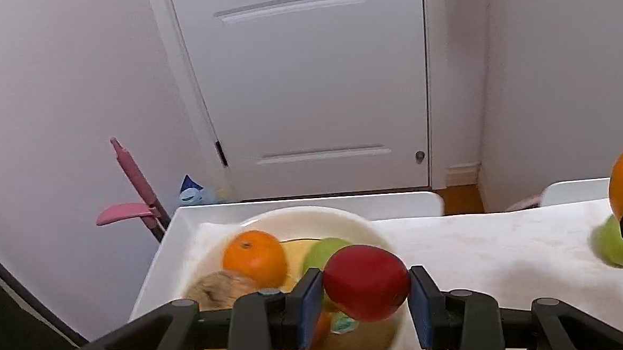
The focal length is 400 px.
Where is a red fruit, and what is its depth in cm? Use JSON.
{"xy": [367, 281], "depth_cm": 13.9}
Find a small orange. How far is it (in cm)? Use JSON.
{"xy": [255, 255], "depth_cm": 31.5}
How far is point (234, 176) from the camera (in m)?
1.479
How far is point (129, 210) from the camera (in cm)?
51.2
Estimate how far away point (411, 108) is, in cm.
128.7
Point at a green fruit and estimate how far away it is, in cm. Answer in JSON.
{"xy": [612, 245], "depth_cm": 30.7}
